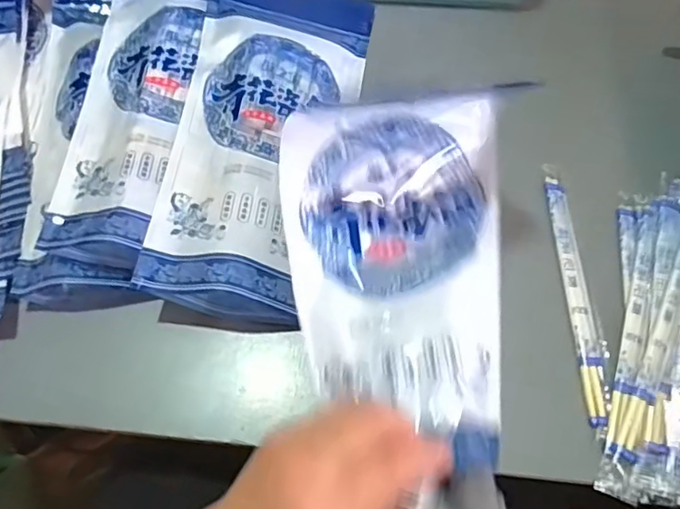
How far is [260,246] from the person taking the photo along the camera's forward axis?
40.3cm

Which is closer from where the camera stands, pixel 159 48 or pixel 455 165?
pixel 455 165

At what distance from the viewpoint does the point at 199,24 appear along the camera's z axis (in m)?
0.50

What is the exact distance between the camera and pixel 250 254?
1.301 ft

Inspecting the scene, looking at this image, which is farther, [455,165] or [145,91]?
[145,91]

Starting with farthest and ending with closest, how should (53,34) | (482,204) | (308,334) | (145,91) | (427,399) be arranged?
(53,34), (145,91), (482,204), (308,334), (427,399)

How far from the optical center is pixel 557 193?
455 millimetres

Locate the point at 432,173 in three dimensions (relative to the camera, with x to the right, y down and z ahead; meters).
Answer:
(0.063, -0.055, 0.391)

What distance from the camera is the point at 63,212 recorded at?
1.349 feet

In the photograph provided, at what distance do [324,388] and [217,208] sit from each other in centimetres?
16.0

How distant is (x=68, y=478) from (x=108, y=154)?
0.69 metres

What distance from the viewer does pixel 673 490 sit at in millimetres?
366

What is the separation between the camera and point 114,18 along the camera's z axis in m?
0.50

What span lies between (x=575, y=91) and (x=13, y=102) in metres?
0.50

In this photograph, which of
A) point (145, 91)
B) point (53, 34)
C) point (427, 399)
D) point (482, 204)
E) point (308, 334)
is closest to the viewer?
point (427, 399)

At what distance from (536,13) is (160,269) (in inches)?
17.27

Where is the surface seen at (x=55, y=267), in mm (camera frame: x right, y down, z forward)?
(-212, 10, 428)

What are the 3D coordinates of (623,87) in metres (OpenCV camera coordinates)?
(0.259, -0.153, 0.524)

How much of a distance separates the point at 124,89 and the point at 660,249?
439 mm

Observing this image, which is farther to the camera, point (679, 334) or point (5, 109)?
point (5, 109)

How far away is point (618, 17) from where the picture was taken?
0.53 metres

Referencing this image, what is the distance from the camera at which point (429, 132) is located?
38.9 cm

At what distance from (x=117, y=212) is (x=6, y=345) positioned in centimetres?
12.9
